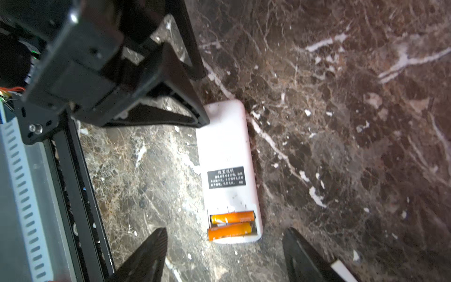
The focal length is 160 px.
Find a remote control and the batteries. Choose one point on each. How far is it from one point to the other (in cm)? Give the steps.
Remote control: at (225, 151), depth ≈ 15.8 cm
Batteries: at (232, 217), depth ≈ 15.3 cm
Difference across the image ≈ 6.0 cm
Depth difference = 15.8 - 15.3 = 0.5 cm
Straight-line distance = √(difference across the image² + depth difference²) = √(6.0² + 0.5²) = 6.0 cm
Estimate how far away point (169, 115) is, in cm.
12.7
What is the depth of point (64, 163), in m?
0.219
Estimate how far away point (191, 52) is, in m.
0.144
